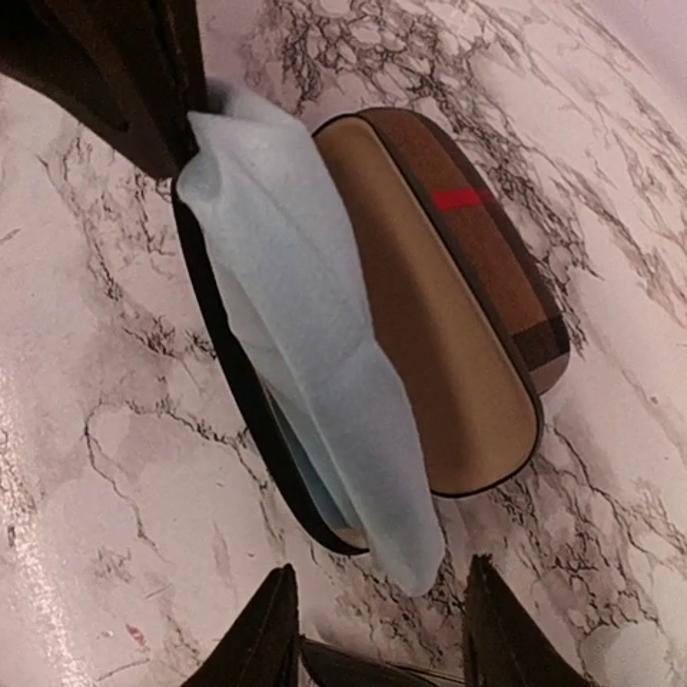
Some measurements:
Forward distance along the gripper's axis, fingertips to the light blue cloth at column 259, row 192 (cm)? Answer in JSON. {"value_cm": 2.1}
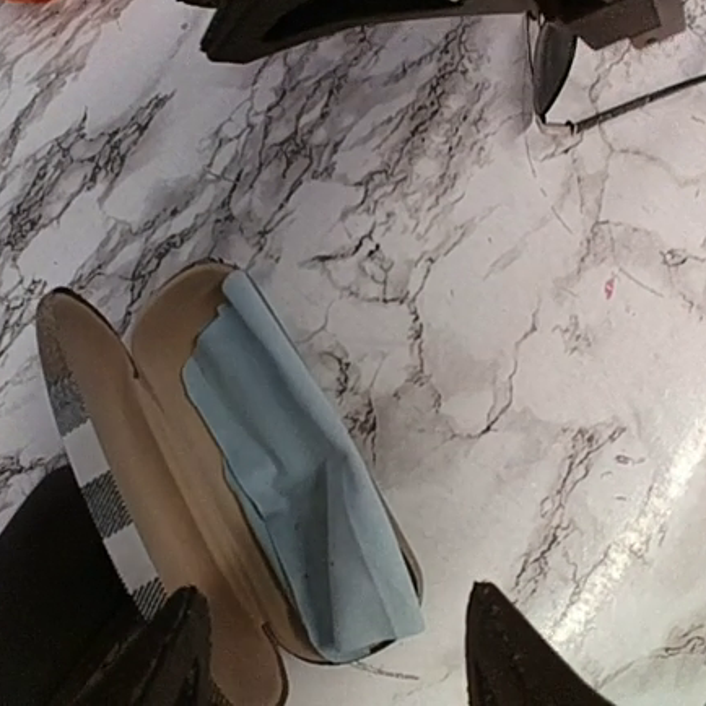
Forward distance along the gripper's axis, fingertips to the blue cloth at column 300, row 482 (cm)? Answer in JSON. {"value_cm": 9.2}
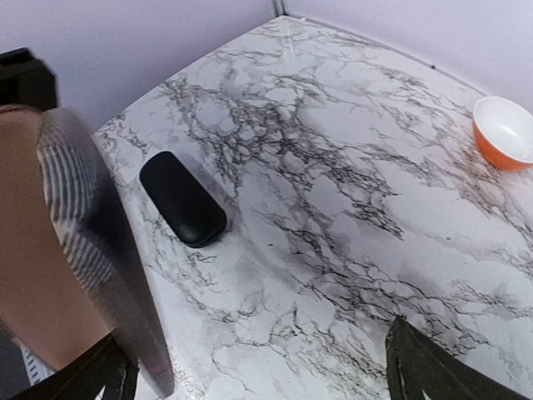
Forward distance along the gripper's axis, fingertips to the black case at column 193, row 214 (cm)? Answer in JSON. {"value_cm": 21.7}
